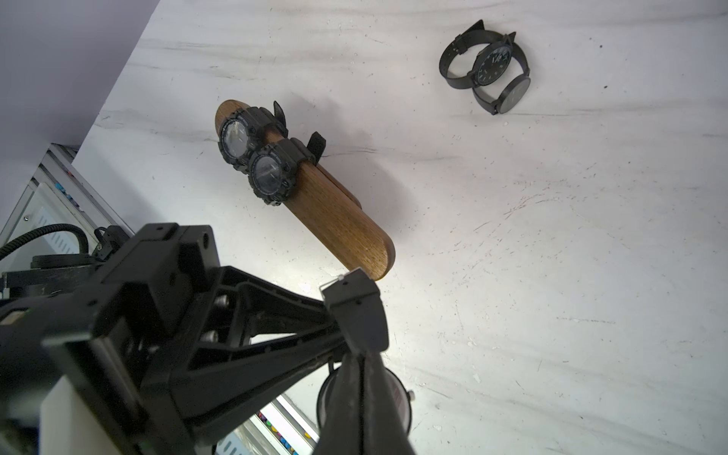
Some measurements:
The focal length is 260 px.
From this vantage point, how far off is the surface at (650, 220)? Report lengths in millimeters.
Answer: 269 mm
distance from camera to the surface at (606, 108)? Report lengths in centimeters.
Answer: 28.2 cm
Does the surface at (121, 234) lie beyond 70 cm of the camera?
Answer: No
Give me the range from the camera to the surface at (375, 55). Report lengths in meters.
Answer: 0.342 m
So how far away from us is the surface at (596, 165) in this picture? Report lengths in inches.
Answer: 11.1 in
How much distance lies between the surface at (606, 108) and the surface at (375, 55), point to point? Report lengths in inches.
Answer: 10.8 in
